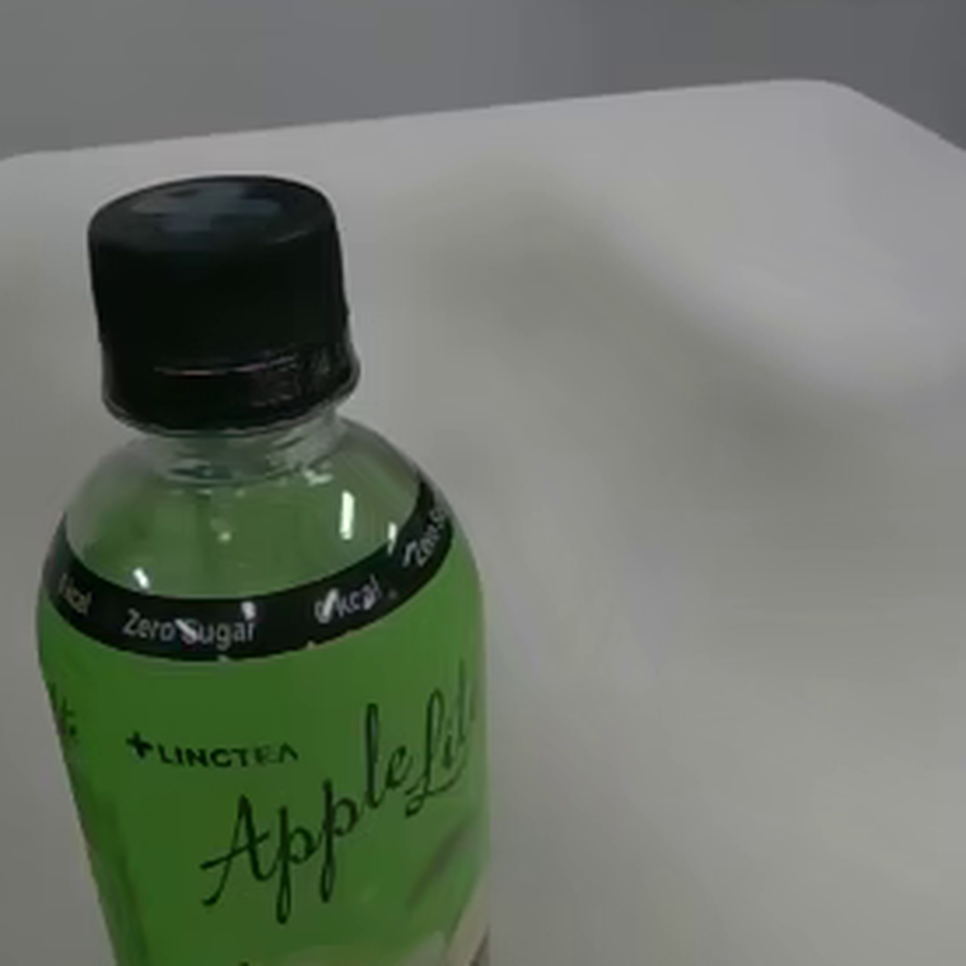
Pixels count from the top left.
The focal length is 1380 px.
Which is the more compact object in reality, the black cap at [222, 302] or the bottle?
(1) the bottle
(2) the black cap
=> 2
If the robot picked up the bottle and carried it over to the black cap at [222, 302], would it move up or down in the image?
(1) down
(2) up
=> 2
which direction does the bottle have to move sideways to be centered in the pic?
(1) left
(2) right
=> 2
